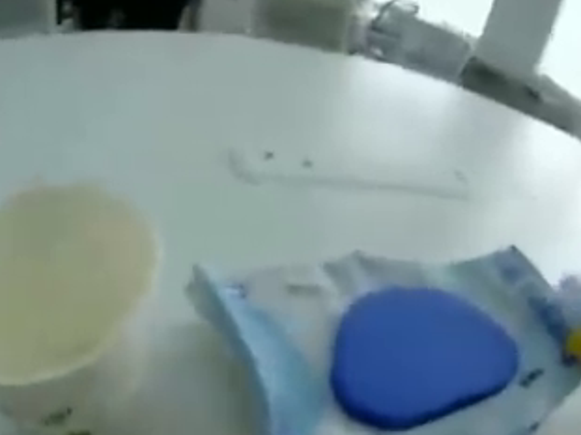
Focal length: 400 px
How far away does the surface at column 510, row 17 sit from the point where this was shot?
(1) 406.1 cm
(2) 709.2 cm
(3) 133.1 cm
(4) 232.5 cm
(4)
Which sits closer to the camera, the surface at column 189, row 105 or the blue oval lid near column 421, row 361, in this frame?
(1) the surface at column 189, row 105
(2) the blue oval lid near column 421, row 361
(2)
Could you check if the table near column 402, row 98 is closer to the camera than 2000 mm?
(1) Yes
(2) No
(1)
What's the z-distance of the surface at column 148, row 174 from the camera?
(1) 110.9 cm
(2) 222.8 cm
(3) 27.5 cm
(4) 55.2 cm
(3)
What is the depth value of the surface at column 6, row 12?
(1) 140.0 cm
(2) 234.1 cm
(1)
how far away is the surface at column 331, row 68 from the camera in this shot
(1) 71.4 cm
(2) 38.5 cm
(1)
